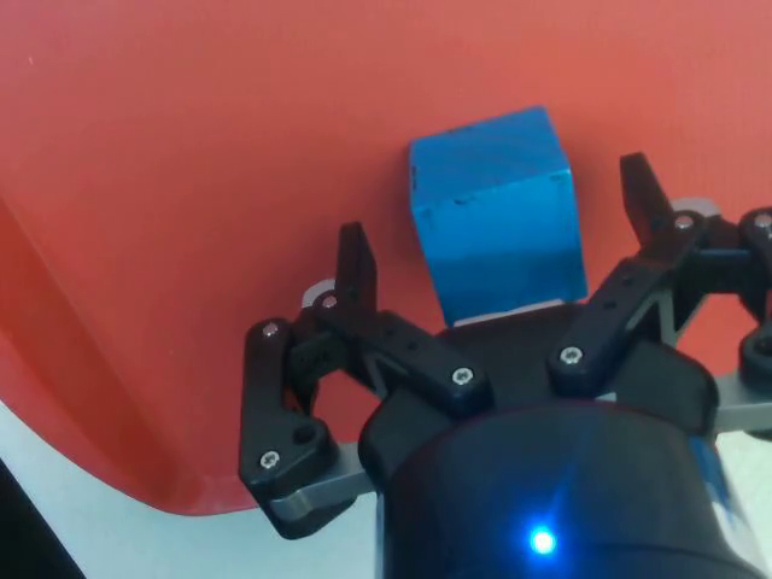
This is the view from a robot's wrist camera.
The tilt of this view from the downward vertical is 38 deg.
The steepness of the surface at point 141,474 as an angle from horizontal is 58 deg.
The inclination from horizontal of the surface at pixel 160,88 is 2 deg.
